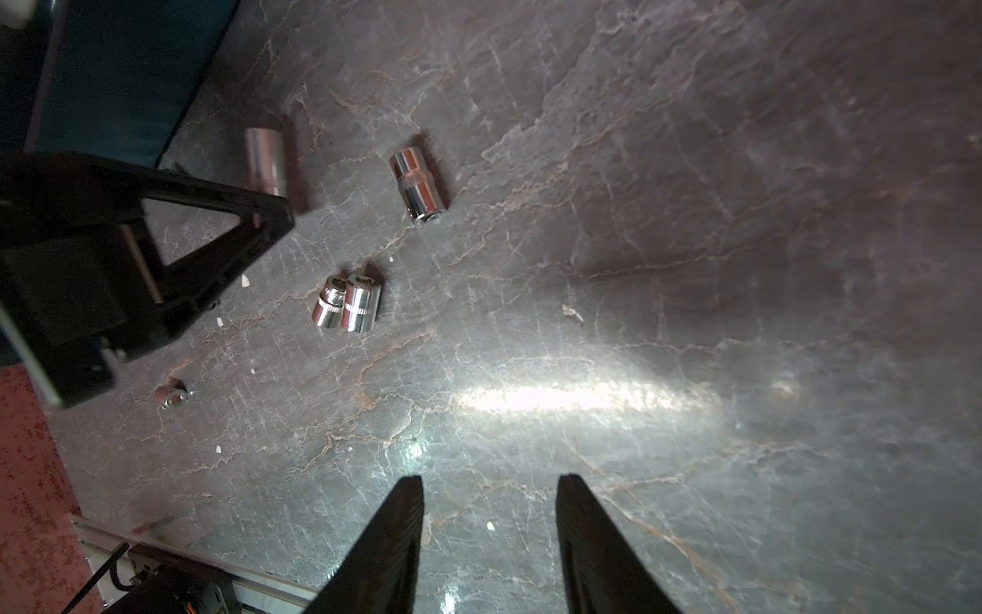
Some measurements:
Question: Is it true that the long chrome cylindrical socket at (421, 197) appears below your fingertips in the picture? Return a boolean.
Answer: false

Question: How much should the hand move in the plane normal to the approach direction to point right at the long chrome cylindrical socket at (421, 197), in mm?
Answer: left: 31mm, up: 56mm

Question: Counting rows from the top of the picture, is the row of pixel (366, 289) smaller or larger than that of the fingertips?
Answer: smaller

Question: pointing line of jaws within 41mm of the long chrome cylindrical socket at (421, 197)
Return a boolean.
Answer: false

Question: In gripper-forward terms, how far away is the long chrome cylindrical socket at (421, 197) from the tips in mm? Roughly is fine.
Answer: roughly 101mm

